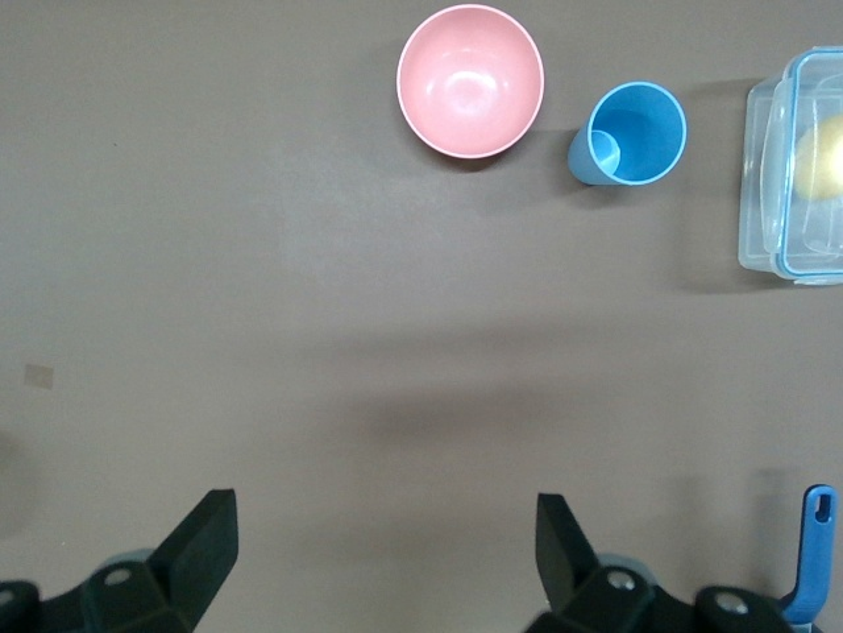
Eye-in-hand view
1. State whether the pink bowl near (x=472, y=83) appears left or right of the gripper.
right
2. Would the gripper still be short of the pink bowl near (x=472, y=83) after advancing 500 millimetres in the direction it points? True or false?
false
3. From the end effector's own viewpoint, up or down to point at the pink bowl near (x=472, y=83)?
up
